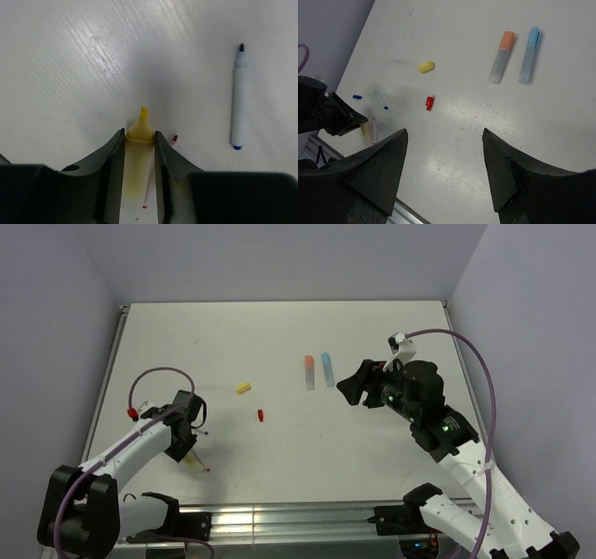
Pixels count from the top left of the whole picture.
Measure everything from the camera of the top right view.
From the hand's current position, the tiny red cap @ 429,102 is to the left.
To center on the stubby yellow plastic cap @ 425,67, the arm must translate left.
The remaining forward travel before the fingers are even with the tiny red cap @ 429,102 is 231 millimeters.
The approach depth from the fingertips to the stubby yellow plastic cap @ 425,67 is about 326 millimeters.
